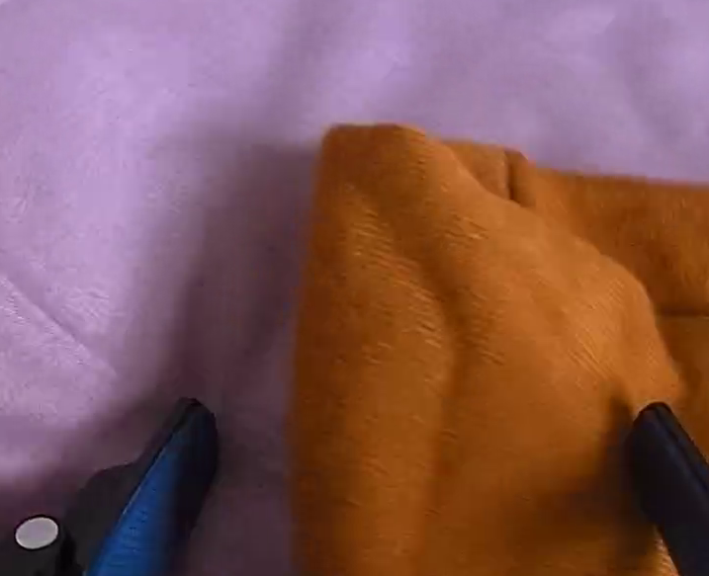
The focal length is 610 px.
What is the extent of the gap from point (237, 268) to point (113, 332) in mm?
29

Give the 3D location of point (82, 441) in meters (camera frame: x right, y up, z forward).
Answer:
(-0.047, -0.026, 0.094)

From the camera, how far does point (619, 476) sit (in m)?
0.09

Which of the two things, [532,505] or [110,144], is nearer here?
[532,505]

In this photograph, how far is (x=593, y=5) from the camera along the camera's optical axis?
0.20 m

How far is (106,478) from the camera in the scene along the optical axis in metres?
0.08

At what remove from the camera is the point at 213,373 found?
0.357 feet

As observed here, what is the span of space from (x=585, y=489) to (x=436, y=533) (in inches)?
1.01

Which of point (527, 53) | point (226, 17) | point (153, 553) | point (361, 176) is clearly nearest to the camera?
point (153, 553)

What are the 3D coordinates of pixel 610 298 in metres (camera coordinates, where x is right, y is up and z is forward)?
(0.046, -0.002, 0.104)

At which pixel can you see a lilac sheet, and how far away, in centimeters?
[130, 82], 13.7 centimeters

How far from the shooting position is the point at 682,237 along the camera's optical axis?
123 millimetres

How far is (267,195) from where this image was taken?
13.2 cm

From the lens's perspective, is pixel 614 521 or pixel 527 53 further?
pixel 527 53

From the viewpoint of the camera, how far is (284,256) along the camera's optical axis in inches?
4.90

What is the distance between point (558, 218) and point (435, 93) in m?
0.06

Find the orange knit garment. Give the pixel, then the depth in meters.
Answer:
(486, 398), 0.087 meters

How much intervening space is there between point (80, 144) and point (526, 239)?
9.6cm

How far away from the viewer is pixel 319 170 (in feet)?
0.36
